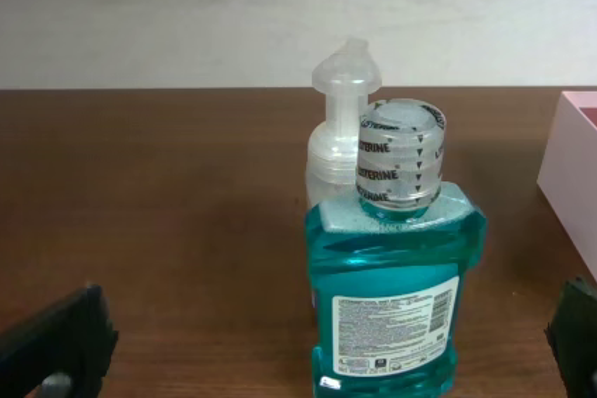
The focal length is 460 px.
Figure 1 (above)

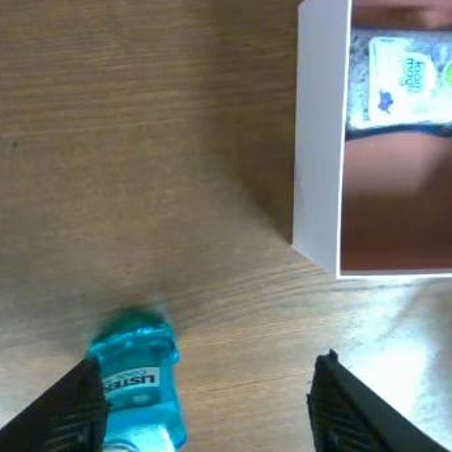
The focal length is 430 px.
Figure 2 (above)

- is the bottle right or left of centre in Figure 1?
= right
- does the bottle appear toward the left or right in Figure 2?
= right
